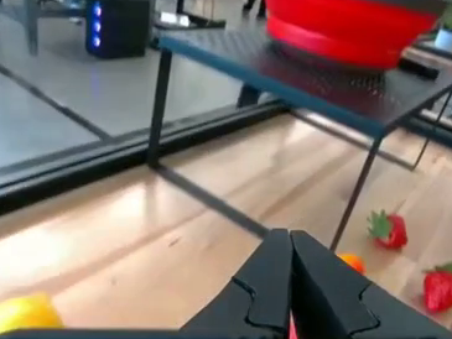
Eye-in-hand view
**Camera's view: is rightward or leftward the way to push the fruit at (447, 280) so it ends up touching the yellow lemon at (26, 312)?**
leftward

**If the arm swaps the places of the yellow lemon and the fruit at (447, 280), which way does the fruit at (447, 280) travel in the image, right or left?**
left

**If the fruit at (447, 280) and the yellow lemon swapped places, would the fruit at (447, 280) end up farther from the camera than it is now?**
no

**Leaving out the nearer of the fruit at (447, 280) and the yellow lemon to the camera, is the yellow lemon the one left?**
no

